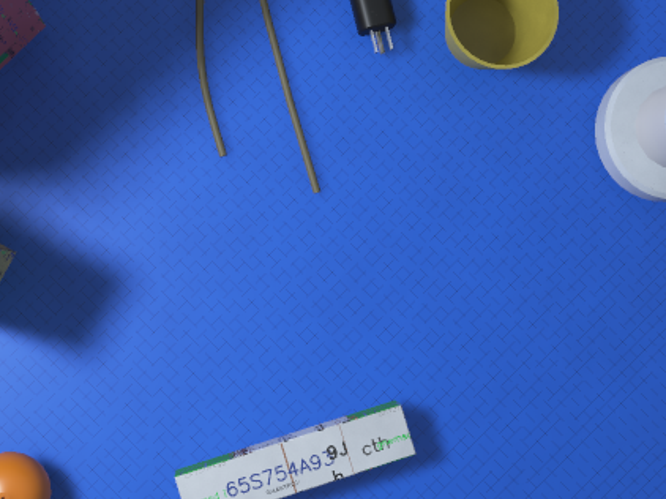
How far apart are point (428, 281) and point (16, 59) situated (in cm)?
37.6

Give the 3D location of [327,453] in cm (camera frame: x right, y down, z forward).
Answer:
(-0.4, 16.1, 100.5)

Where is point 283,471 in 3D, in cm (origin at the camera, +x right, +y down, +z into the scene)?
(-3.9, 17.4, 100.1)

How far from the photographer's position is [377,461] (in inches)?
39.70

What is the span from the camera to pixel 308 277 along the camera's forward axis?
1045mm

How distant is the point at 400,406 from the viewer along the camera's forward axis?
1.011 metres

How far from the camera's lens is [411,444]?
1011 millimetres

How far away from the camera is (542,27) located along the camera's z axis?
1010mm

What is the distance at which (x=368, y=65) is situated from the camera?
105.5cm

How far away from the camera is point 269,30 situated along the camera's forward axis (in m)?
1.043

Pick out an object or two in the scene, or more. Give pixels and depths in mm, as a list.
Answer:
- box [294, 463]: 1002 mm
- cup [499, 13]: 1062 mm
- charger [371, 5]: 1024 mm

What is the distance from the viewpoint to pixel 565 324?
1.063 metres

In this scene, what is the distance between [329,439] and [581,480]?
22.3cm
